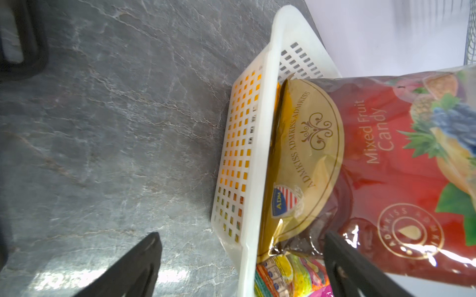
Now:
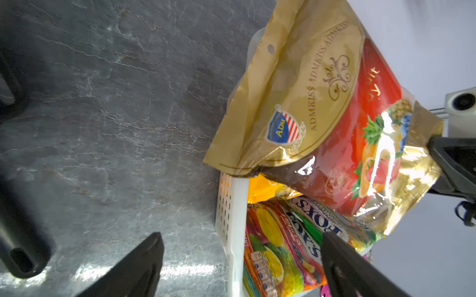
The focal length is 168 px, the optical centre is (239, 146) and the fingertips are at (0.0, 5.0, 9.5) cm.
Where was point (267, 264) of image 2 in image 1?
[276, 262]
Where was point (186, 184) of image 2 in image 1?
[182, 171]
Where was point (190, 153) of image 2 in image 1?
[189, 137]
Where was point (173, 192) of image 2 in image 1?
[167, 179]
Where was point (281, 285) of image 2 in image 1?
[292, 285]
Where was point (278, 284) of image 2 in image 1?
[288, 284]
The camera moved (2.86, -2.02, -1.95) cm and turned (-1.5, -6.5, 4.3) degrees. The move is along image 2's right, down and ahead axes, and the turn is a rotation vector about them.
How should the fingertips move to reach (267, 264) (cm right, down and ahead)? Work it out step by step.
In image 1: (276, 262)
Lens distortion: small
With the camera's turn undone = (276, 262) rotated by (1.5, 6.5, -4.3) degrees = (304, 256)
Shift in x = 304 - 267 = 37 px
Pixels from centre = 304 - 239 = 65 px
Depth = (focal length * move right - pixels from centre * move ahead) / shift = (168 * 2.86 - 65 * (-1.95)) / 37 = (480.48 - (-126.75)) / 37 = 607.23 / 37 = 16.4 cm
Right of the camera ~ 2.7 cm
Down from the camera ~ 10.9 cm
Offset = (right, down, depth) - fingertips = (2.7, 10.9, 16.4) - (0.0, 5.0, 9.5) = (2.7, 5.9, 6.9) cm
Between the fingers? no
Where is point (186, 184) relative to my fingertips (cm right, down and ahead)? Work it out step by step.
In image 1: (182, 171)
Lens distortion: small
With the camera's turn undone = (182, 171) rotated by (1.5, 6.5, -4.3) degrees = (204, 169)
Shift in x = 204 - 186 = 18 px
Pixels from centre = 204 - 239 = -35 px
Depth = (focal length * move right - pixels from centre * move ahead) / shift = (168 * 2.86 - (-35) * (-1.95)) / 18 = (480.48 - 68.25) / 18 = 412.23 / 18 = 22.9 cm
Right of the camera ~ -7.3 cm
Down from the camera ~ 4.9 cm
Offset = (right, down, depth) - fingertips = (-7.3, 4.9, 22.9) - (0.0, 5.0, 9.5) = (-7.3, -0.1, 13.4) cm
Between the fingers? no
